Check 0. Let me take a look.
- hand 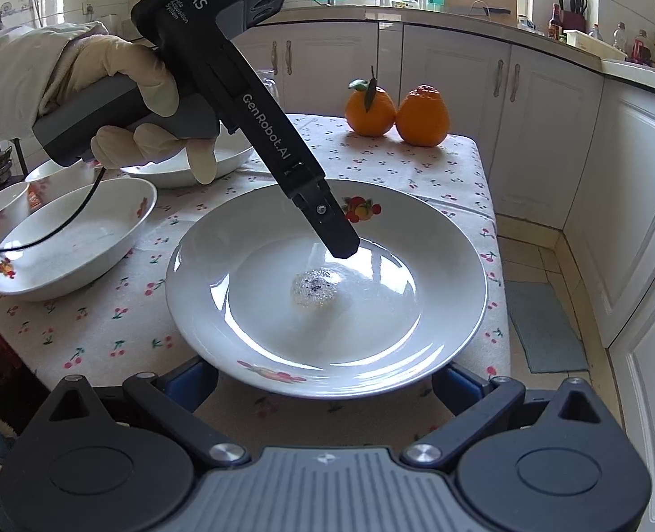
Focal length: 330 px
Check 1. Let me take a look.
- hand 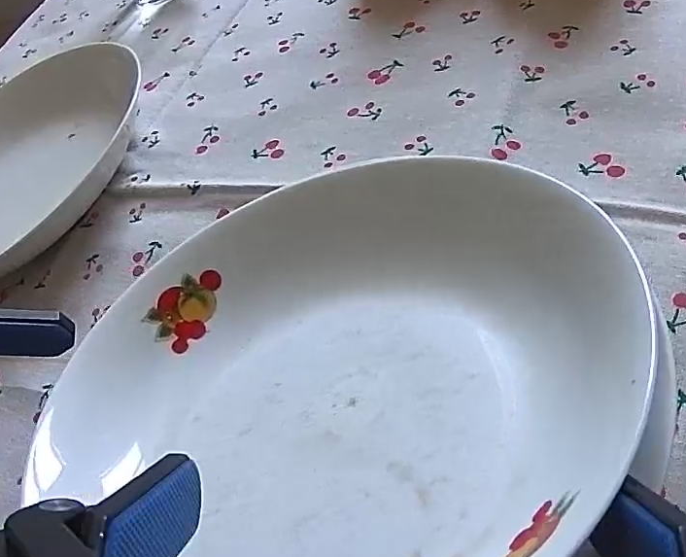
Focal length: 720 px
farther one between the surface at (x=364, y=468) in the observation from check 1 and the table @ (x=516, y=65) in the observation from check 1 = The table @ (x=516, y=65) in the observation from check 1.
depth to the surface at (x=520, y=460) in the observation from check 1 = 15.2 cm.
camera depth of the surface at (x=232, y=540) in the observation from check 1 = 16.8 cm.
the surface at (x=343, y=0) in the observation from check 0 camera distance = 126.1 cm.
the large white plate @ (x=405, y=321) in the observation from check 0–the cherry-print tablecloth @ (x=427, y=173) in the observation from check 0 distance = 26.5 cm.
